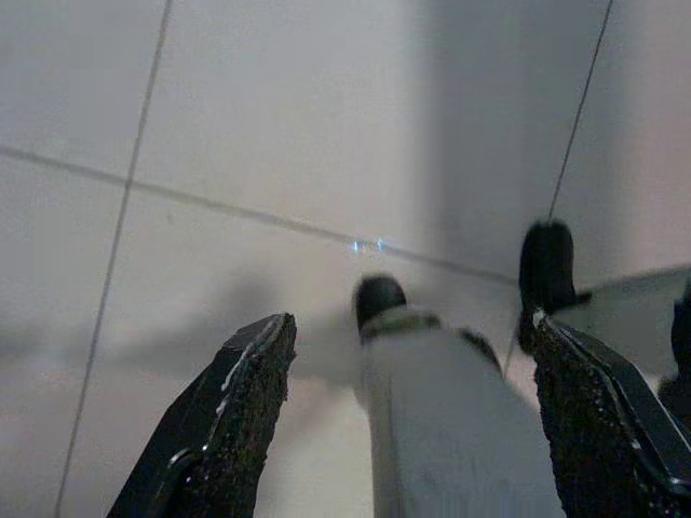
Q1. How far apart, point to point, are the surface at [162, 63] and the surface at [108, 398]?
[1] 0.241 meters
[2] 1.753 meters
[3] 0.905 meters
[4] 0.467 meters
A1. [4] 0.467 meters

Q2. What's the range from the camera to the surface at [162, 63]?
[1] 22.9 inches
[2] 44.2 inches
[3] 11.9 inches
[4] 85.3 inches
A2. [1] 22.9 inches

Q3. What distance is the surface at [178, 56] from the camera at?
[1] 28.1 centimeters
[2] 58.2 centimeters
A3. [2] 58.2 centimeters

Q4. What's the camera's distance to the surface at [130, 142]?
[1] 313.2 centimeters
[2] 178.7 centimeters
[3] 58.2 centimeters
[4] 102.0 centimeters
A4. [3] 58.2 centimeters

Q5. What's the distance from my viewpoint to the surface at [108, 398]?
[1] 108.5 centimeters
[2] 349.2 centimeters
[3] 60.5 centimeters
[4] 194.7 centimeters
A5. [3] 60.5 centimeters

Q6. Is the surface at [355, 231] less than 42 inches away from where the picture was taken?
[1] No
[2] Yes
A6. [2] Yes

